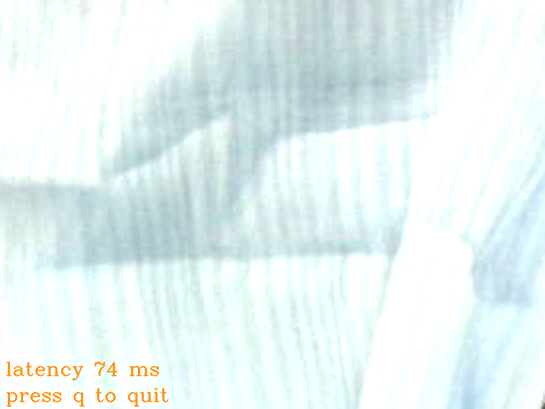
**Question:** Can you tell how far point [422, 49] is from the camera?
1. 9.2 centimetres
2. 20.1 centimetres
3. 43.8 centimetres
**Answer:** 2.

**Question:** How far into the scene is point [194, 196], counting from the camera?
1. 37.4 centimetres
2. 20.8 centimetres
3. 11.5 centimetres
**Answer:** 2.

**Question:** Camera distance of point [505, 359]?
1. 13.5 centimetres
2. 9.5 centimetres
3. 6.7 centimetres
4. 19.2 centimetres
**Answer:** 4.

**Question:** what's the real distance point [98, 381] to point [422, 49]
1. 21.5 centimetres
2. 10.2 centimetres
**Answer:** 2.

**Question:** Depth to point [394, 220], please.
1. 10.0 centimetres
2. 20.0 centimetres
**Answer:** 2.

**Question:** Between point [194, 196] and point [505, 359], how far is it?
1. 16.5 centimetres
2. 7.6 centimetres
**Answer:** 2.

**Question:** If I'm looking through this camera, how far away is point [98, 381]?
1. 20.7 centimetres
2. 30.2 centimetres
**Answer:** 1.

